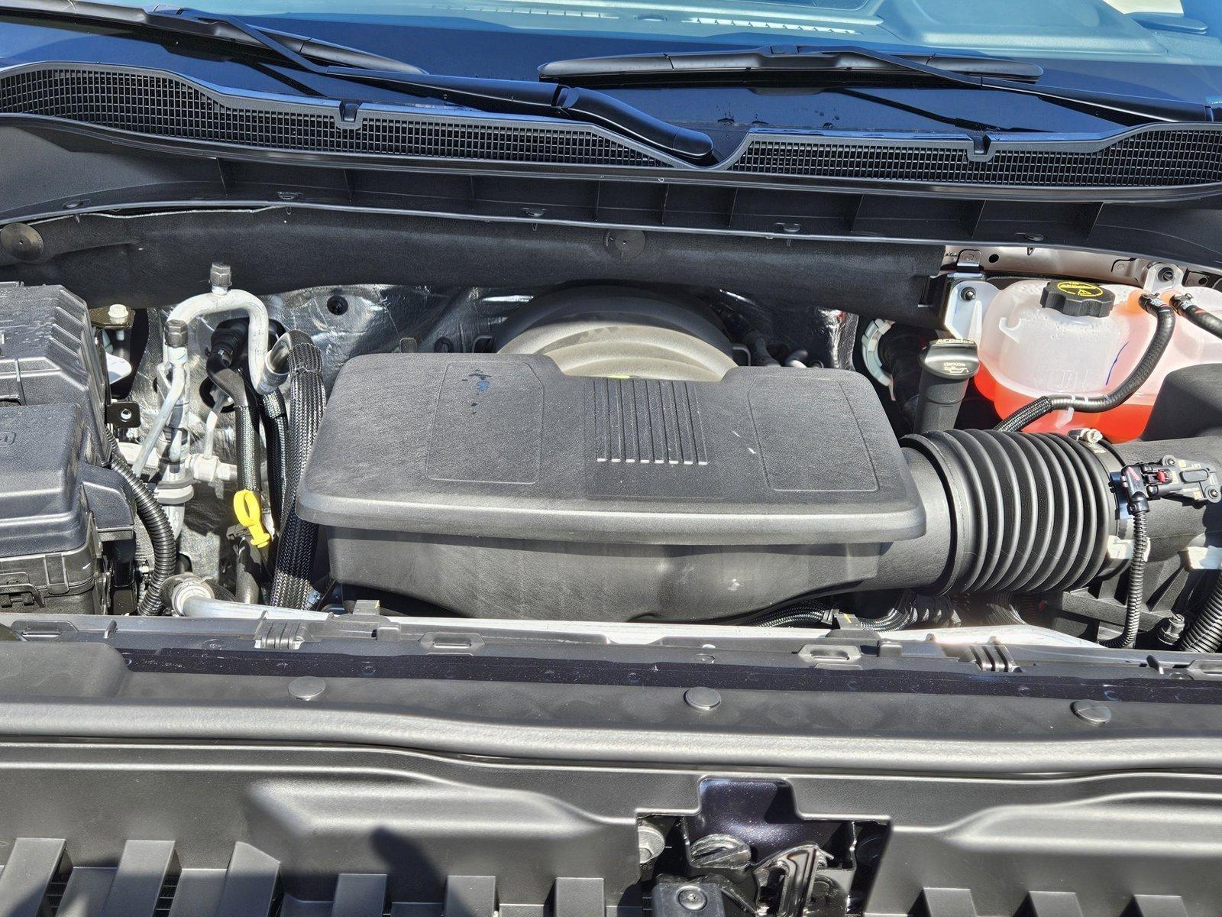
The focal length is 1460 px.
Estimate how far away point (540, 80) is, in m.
1.455
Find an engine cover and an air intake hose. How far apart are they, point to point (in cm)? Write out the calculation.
Engine cover: pixel (602, 486), depth ~ 116.3 cm
Air intake hose: pixel (1020, 509), depth ~ 130.7 cm
Gap across the image ~ 37.6 cm
Depth gap = 130.7 - 116.3 = 14.4 cm
Straight-line distance = sqrt(gap across the image**2 + depth gap**2) = sqrt(37.6**2 + 14.4**2) = 40.3 cm
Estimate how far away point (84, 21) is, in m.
1.478
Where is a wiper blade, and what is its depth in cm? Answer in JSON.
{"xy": [857, 70], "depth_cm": 148.5}
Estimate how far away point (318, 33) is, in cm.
149.1
